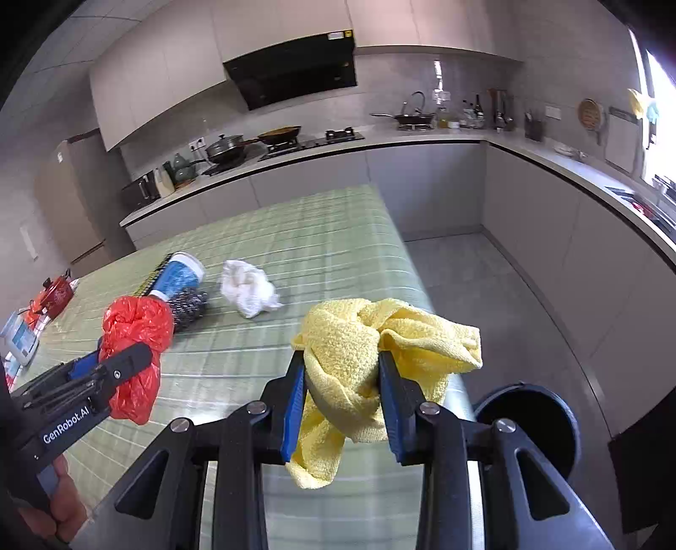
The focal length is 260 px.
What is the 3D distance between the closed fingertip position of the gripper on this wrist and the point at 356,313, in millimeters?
26

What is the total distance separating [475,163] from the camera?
147.4 centimetres

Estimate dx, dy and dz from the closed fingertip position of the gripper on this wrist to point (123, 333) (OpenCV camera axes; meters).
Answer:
(-0.158, -0.006, 0.007)

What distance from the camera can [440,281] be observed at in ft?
5.08

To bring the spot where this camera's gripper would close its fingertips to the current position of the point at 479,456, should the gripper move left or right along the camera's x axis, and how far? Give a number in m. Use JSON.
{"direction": "right", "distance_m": 0.042}

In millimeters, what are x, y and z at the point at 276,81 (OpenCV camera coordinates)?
(-466, -1510, 1390)

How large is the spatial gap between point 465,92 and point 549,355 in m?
2.04

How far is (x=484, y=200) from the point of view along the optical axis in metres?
1.65

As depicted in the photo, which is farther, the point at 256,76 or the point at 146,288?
the point at 256,76

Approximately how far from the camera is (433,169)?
1524 mm

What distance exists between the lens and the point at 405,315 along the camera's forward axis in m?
0.13

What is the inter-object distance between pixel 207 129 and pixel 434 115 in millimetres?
1823

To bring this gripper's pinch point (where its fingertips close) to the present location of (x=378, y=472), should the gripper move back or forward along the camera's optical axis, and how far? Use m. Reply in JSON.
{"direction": "forward", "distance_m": 0.027}

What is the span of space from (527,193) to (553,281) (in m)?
0.51

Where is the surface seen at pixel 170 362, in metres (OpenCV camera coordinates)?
(-0.215, 0.090, 0.270)

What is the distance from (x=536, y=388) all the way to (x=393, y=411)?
1.380 ft

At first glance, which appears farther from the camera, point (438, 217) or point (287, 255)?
point (438, 217)

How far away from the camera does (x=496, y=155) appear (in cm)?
130.2

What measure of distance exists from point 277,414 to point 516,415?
509 mm

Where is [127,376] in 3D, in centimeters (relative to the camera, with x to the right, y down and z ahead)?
(-14.0, 5.6, 12.1)

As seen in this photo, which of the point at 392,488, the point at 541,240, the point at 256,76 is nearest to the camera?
the point at 392,488

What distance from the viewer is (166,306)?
0.596 feet

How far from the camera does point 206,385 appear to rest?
239 millimetres

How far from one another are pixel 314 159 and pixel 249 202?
530 millimetres

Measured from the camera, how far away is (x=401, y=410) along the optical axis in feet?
0.25

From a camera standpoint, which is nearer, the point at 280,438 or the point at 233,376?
the point at 280,438

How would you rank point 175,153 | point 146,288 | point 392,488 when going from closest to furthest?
point 392,488
point 146,288
point 175,153
